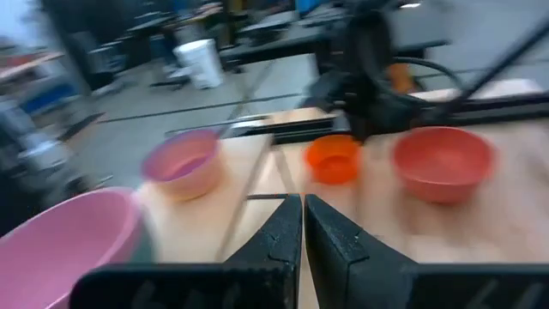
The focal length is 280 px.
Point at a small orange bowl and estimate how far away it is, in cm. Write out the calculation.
Position in the image: (332, 153)
Edges: (305, 159), (358, 159)
Span in pixels = 358 - 305 = 53 px
Actual span ≈ 11.0 cm
Depth = focal length · actual span / span in pixels = 280 · 11.0 / 53 = 58.1 cm
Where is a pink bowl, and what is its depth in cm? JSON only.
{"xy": [193, 175], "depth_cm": 35.3}
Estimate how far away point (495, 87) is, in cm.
65.5
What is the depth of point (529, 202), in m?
0.41
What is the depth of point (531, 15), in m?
3.06
